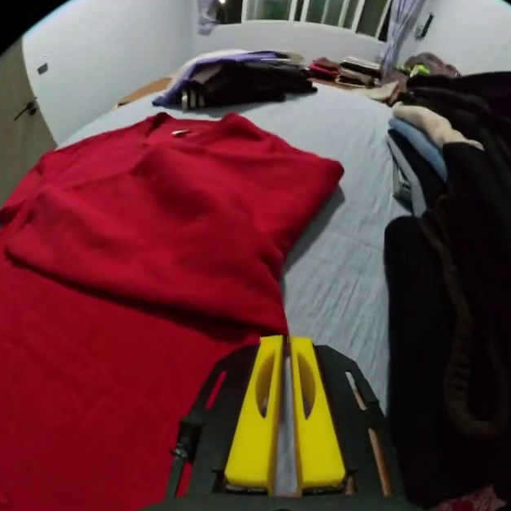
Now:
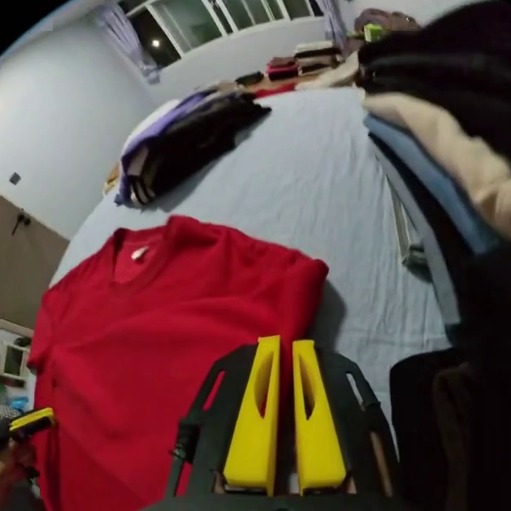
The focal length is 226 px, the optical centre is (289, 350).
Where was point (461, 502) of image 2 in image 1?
[450, 265]
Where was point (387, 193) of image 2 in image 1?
[390, 164]
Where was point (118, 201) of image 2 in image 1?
[156, 103]
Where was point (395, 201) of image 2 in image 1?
[394, 168]
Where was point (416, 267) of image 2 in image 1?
[402, 200]
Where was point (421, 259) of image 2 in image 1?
[407, 194]
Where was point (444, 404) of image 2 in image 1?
[427, 225]
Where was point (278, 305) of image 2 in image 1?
[311, 177]
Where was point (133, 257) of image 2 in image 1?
[173, 133]
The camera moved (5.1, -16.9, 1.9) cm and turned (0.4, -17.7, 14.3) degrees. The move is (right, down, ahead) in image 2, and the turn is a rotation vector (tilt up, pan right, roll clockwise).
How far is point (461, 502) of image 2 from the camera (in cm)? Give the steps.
Same point in image 1: (450, 265)
Lens distortion: too large to triangulate
Estimated depth: about 7.6 cm
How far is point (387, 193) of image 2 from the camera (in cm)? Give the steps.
Same point in image 1: (390, 164)
Lens distortion: too large to triangulate
Estimated depth: about 21.1 cm
